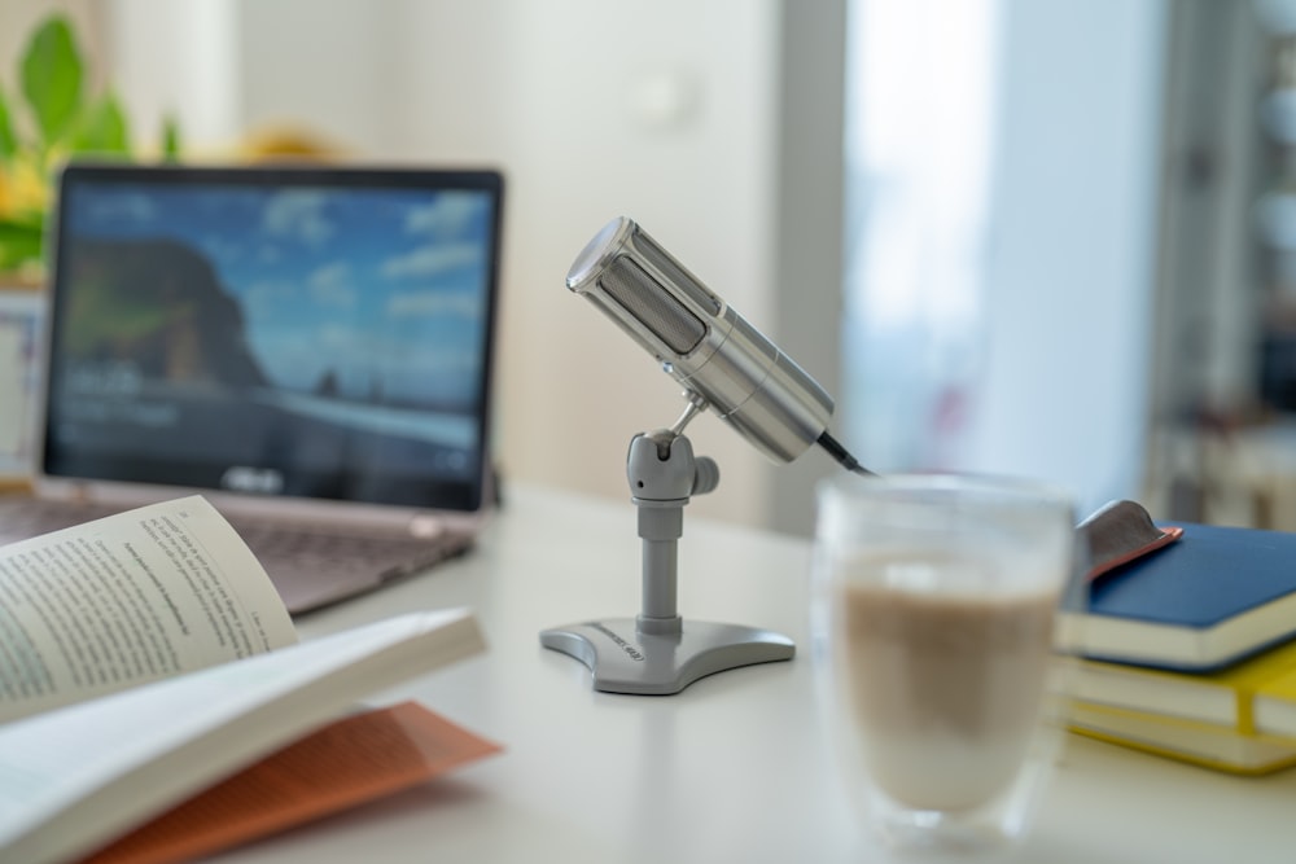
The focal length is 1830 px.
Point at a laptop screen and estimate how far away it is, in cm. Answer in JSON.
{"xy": [275, 332], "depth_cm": 117.3}
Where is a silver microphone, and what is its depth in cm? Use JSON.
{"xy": [701, 341], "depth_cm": 79.1}
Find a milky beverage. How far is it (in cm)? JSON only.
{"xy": [944, 684], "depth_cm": 62.6}
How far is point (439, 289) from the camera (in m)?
1.128
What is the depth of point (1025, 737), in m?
0.634
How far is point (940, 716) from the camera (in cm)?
62.9
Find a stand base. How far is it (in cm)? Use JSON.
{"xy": [662, 652], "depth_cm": 82.6}
